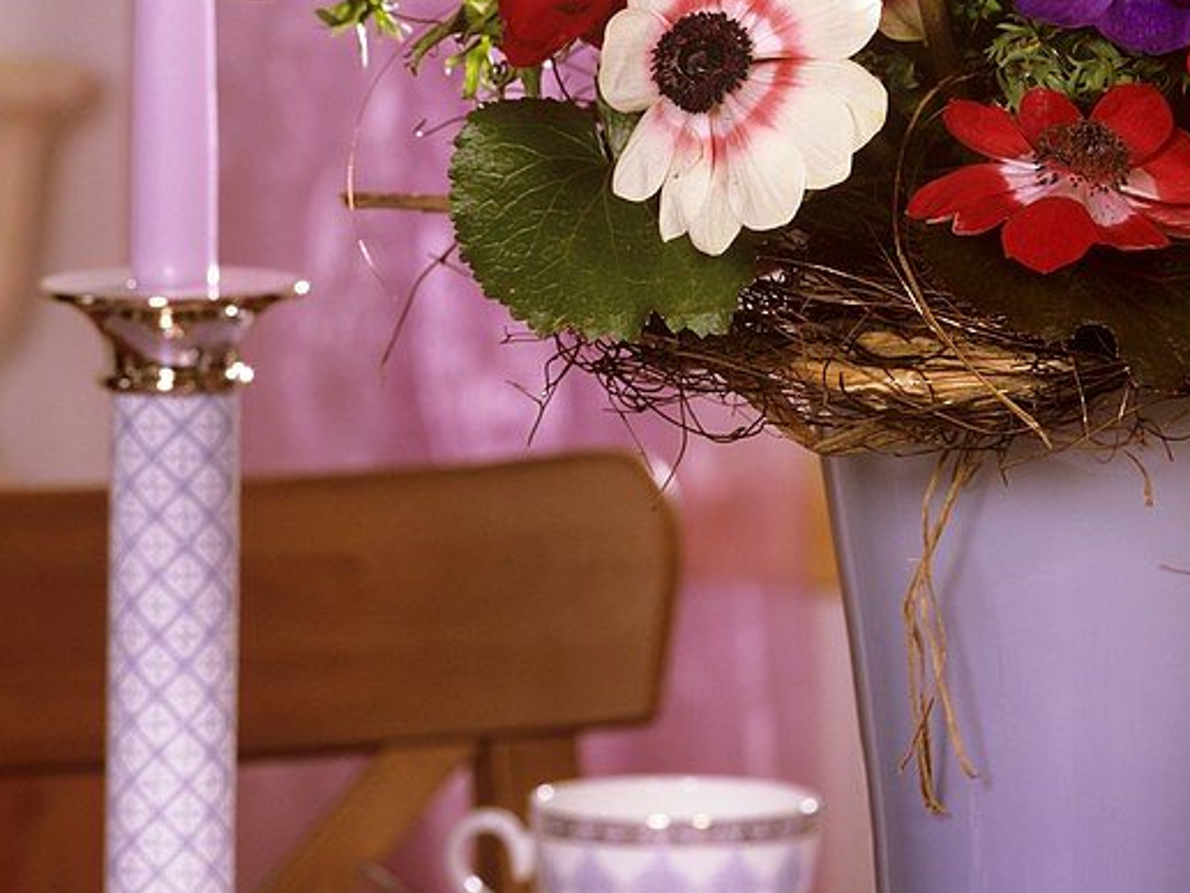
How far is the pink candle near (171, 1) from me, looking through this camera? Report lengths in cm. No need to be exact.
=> 162
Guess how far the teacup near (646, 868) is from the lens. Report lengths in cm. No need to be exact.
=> 189
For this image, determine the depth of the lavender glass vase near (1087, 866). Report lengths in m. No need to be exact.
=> 1.44
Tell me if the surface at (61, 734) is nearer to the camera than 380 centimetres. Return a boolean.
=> true
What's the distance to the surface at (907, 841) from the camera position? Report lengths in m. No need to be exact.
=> 1.47
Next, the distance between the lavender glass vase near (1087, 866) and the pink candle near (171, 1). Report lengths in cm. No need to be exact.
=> 39
